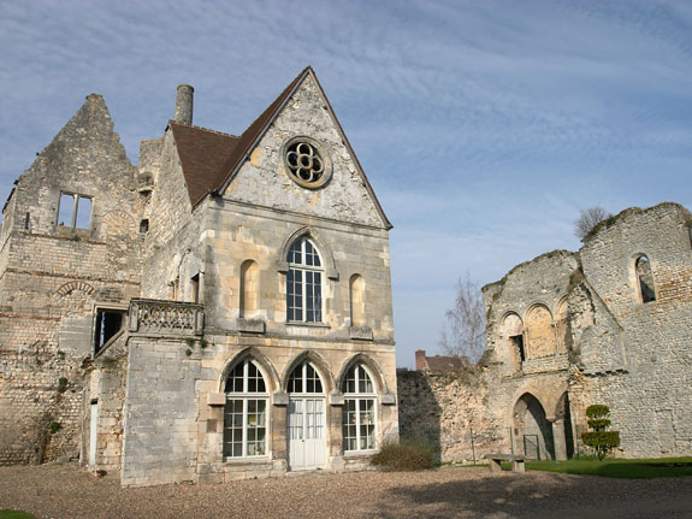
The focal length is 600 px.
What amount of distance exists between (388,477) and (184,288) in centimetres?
679

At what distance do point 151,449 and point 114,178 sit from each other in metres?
11.9

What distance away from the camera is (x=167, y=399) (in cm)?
1296

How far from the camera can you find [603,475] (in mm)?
12844

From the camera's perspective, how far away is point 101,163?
69.9ft

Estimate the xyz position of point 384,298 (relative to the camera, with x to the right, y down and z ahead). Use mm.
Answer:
(1079, 1079, 16909)

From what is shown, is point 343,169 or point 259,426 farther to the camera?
point 343,169

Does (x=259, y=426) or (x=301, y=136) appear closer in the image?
(x=259, y=426)

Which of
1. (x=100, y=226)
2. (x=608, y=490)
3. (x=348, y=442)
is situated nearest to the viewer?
(x=608, y=490)

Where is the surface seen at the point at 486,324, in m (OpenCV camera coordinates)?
(5.50, 2.54, 23.52)

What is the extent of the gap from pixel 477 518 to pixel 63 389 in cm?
1481

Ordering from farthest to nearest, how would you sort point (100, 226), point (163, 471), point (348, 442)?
point (100, 226)
point (348, 442)
point (163, 471)

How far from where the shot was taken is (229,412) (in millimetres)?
13754

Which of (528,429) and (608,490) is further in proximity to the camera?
(528,429)

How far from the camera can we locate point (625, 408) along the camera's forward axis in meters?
17.5

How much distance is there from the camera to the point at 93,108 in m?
21.7

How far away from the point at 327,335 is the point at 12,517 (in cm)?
827

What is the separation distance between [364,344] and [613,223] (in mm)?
8889

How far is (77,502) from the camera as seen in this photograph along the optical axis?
1029cm

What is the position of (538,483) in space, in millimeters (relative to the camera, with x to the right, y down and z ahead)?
(3673, 4270, 11469)

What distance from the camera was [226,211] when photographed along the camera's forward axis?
14.8m

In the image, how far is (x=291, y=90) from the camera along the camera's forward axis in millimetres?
16818

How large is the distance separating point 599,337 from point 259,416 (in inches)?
428
